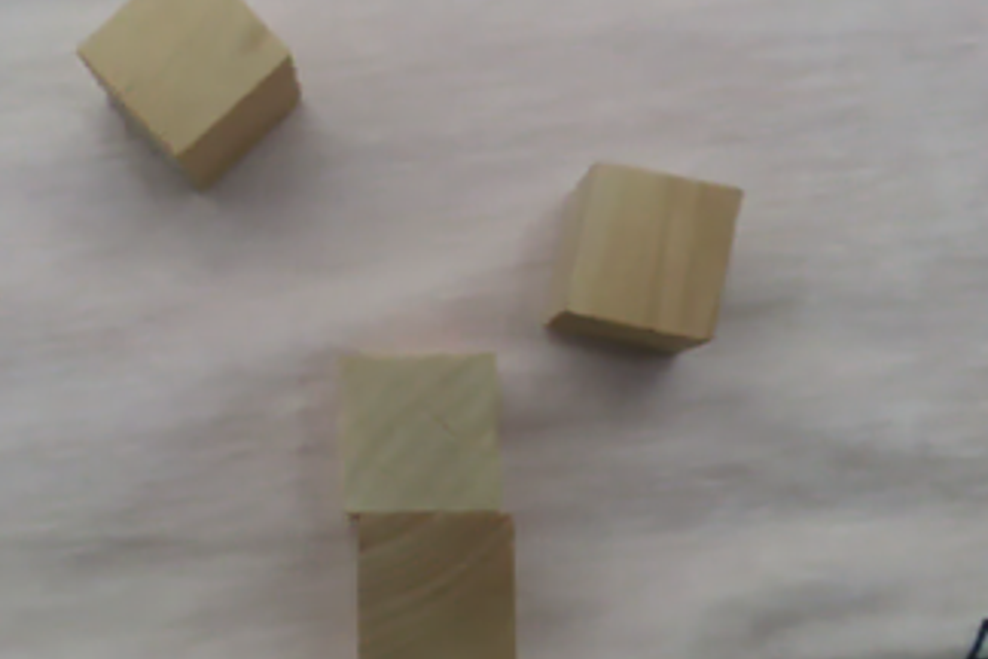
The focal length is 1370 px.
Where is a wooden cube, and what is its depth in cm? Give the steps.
Location: (434, 556)
Endpoints: (358, 594), (513, 594)
Size in pixels = 513 - 358 = 155 px
Actual size: about 2.9 cm
Depth = focal length * actual size / size in pixels = 1370 * 2.9 / 155 = 25.6 cm
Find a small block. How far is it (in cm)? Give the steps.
Location: (422, 401)
Endpoints: (420, 358), (420, 511)
Size in pixels = 511 - 358 = 153 px
Actual size: about 2.9 cm
Depth = focal length * actual size / size in pixels = 1370 * 2.9 / 153 = 26.0 cm
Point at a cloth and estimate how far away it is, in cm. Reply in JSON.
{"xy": [916, 50], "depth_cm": 29.2}
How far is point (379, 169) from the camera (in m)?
0.290
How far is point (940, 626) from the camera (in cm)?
28.2
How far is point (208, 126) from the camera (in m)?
0.262
